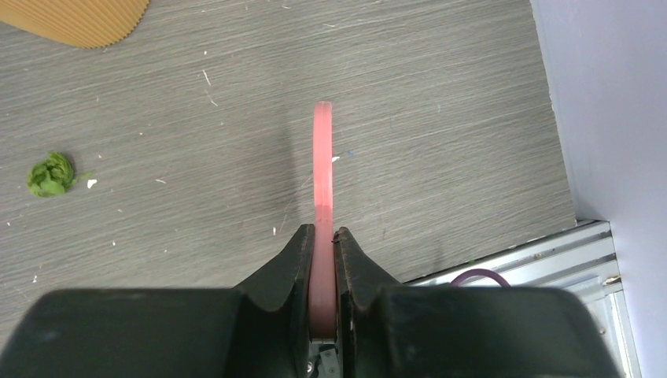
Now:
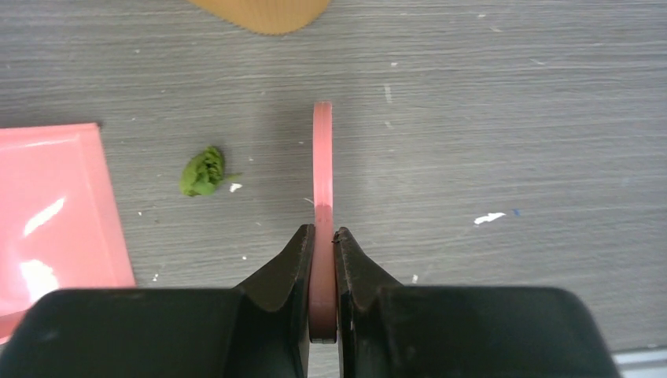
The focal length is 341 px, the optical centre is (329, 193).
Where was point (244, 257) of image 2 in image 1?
[113, 242]
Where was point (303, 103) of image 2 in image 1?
[134, 100]
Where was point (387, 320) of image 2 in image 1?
on the gripper
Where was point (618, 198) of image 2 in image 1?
[438, 123]
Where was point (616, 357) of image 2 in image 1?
[484, 263]
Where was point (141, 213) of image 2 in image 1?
[9, 223]
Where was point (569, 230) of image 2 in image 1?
[404, 159]
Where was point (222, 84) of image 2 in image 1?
[60, 98]
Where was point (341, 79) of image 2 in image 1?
[163, 74]
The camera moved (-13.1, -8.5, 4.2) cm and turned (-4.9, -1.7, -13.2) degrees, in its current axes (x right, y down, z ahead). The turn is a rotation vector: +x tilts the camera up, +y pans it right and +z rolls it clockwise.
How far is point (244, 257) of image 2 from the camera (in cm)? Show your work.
Same point in image 1: (113, 242)
Lens distortion: small
Corrected for the turn = (113, 242) rotated by (4.9, 1.7, 13.2) degrees = (125, 164)
Disparity in x = 125 - 244 = -119 px
Pixels from centre = 125 - 329 = -204 px
Depth = (focal length * move right - pixels from centre * move ahead) / disparity = (341 * (-13.1) - (-204) * 4.2) / (-119) = (-4467.1 - (-856.8)) / (-119) = -3610.3 / (-119) = 30.3 cm
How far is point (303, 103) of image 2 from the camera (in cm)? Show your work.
Same point in image 1: (134, 100)
Lens distortion: small
Corrected for the turn = (134, 100) rotated by (4.9, 1.7, 13.2) degrees = (171, 28)
Disparity in x = 171 - 303 = -132 px
Pixels from centre = 171 - 329 = -158 px
Depth = (focal length * move right - pixels from centre * move ahead) / disparity = (341 * (-13.1) - (-158) * 4.2) / (-132) = (-4467.1 - (-663.6)) / (-132) = -3803.5 / (-132) = 28.8 cm
